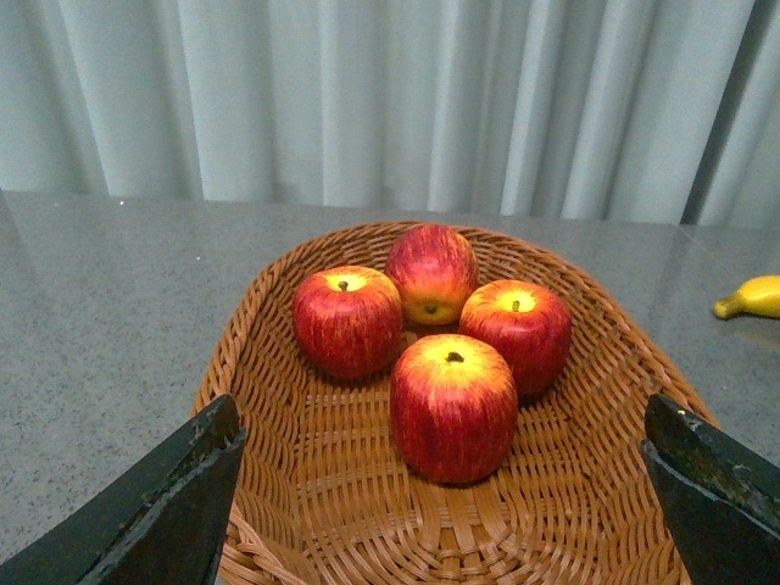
[request] Which direction, left or right, aligns the end effector with the brown wicker basket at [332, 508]?
[reply] Left
[request] Report fingertip-to-red apple at [521, 317] range. A rough figure will do. Write numbers in words.
[reply] Nineteen centimetres
[request] In the camera on the hand, the brown wicker basket is how much up or down from the gripper center line? A rough figure will do. Write numbers in words.
[reply] Fourteen centimetres down
